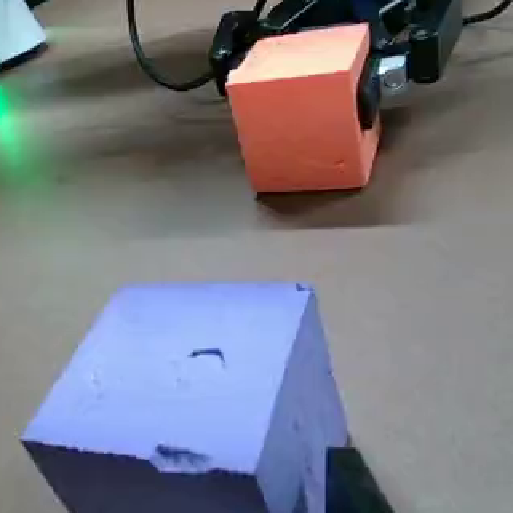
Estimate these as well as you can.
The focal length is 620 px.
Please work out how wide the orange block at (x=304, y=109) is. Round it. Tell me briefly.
7 cm

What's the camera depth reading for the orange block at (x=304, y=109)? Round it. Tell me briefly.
Its depth is about 29 cm.

